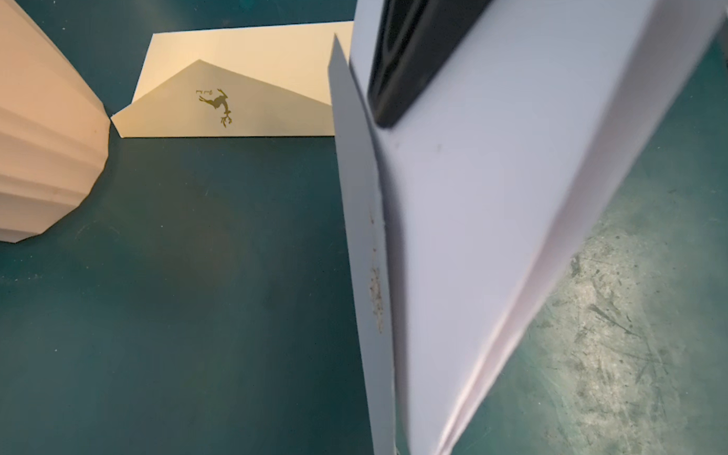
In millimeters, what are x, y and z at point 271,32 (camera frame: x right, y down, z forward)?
(-83, -164, 353)

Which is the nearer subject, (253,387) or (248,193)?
(253,387)

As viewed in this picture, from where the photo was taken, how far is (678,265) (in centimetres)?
20.9

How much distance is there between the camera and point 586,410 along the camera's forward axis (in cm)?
18.9

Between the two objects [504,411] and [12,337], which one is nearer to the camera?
[504,411]

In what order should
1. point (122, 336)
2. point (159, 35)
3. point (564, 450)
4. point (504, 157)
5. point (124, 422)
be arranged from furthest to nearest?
point (159, 35) → point (122, 336) → point (124, 422) → point (564, 450) → point (504, 157)

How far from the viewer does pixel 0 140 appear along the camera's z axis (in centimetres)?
24.4

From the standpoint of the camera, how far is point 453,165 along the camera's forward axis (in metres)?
0.078

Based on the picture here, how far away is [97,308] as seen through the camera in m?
0.279

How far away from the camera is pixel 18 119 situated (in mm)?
248

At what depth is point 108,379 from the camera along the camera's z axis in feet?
0.838

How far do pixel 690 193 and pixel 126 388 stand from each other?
409 millimetres

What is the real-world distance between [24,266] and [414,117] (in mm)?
362

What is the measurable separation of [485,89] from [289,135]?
0.832ft

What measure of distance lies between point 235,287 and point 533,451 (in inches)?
8.73

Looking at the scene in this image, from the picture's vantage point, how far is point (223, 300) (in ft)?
0.856

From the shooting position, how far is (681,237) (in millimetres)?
216

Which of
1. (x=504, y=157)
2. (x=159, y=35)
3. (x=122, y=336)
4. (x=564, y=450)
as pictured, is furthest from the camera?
(x=159, y=35)

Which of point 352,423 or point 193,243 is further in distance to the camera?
point 193,243

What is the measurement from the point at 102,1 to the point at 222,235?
309mm

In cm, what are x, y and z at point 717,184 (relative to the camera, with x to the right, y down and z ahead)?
(23.9, -2.7, 22.4)

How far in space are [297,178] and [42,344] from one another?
223 millimetres

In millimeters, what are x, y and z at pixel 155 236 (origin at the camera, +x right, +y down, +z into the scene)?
(-163, 9, 293)
